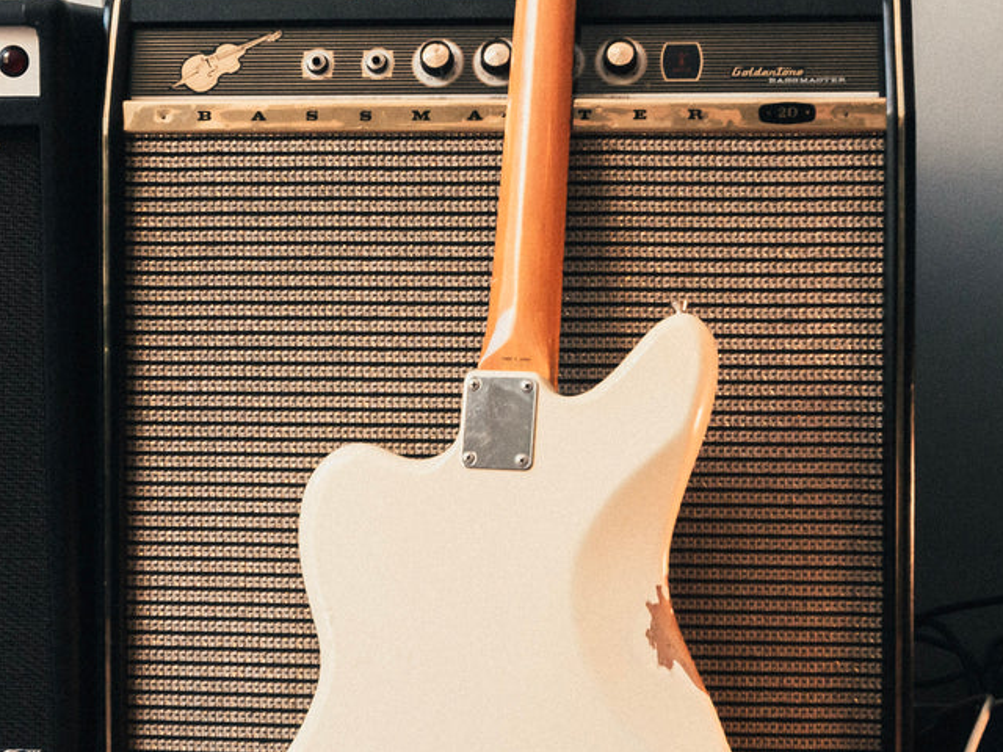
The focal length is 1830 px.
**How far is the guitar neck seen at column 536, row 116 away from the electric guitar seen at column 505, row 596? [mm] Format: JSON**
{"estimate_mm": 364}

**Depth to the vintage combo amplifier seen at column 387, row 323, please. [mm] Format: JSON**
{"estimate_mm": 1459}

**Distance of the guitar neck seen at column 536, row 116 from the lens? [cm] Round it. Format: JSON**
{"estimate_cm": 140}

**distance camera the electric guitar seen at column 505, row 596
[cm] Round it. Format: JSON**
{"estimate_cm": 132}

